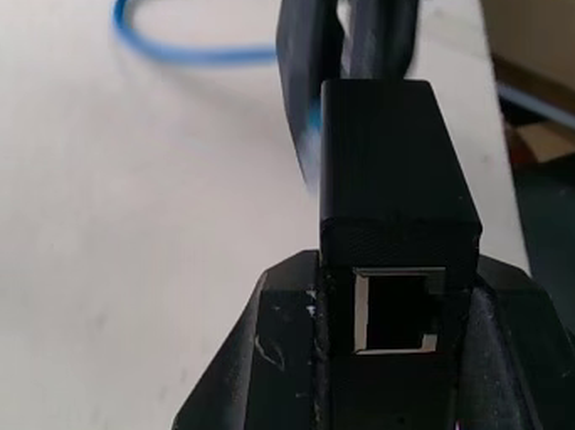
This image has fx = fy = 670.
3D dist the surface at (481,261) to the surface at (147,420): 5.8 inches
sensor-to-surface at (147,420) distance: 8.1 inches
depth of the surface at (325,210): 3.3 inches
viewer distance to the surface at (73,39): 12.8 inches
the surface at (481,261) depth: 3.5 inches
true distance the surface at (263,325) to the surface at (325,210): 0.7 inches
farther of the surface at (7,10) and the surface at (263,325): the surface at (7,10)
